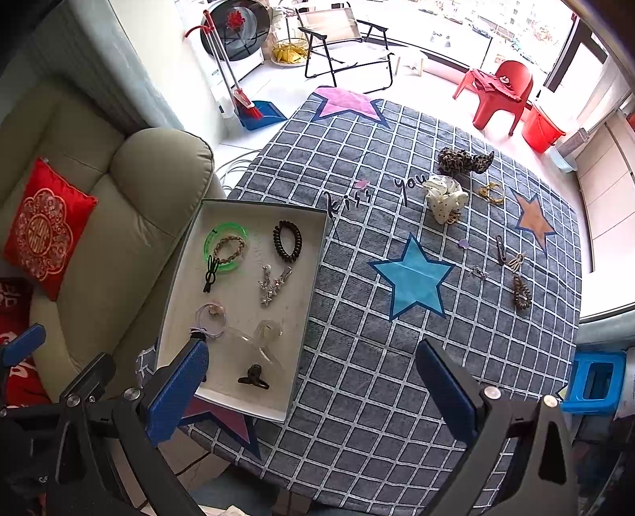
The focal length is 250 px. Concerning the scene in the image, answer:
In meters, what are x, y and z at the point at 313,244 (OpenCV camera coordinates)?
(-0.006, -0.020, 0.360)

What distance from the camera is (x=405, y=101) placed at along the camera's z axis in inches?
49.64

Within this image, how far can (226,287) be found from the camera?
1.132 ft

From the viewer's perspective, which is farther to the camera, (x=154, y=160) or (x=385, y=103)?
(x=154, y=160)

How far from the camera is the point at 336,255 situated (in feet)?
1.173

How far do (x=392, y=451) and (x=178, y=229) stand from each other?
64.4 centimetres

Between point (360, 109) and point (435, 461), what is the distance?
67.9cm

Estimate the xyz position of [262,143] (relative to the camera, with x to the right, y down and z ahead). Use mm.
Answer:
(-286, -603, 1173)

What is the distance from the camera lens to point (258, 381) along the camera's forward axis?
0.956 feet

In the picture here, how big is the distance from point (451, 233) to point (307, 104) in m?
0.407

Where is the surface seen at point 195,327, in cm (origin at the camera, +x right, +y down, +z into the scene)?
(-18.1, 10.2, 32.6)

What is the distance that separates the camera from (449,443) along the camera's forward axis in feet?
0.826

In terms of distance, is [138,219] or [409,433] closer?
[409,433]

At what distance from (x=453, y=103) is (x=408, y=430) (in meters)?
1.852

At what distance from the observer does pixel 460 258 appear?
347 mm

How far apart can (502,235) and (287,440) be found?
48.9 centimetres

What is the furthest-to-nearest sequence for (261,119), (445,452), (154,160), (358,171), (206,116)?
(261,119) > (206,116) > (154,160) > (358,171) > (445,452)

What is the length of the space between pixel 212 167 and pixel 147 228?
22.2 centimetres

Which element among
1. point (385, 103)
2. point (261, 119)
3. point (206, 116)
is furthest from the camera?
point (261, 119)

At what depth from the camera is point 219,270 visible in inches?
13.81

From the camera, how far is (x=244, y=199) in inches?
15.85

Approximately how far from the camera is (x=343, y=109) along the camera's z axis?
473 mm

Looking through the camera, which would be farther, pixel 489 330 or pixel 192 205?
pixel 192 205
